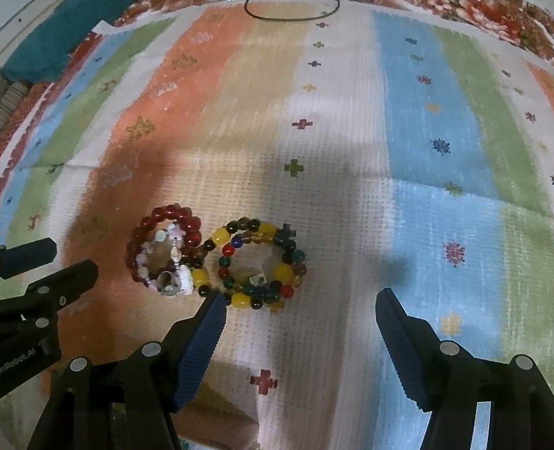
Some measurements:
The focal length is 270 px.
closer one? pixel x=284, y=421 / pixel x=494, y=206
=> Pixel x=284, y=421.
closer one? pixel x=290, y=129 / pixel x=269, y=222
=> Pixel x=269, y=222.
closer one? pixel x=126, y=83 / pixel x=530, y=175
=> Pixel x=530, y=175.
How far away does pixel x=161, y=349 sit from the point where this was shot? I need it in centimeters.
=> 7.7 cm.
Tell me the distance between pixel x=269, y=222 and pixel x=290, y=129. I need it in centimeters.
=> 9.8 cm.
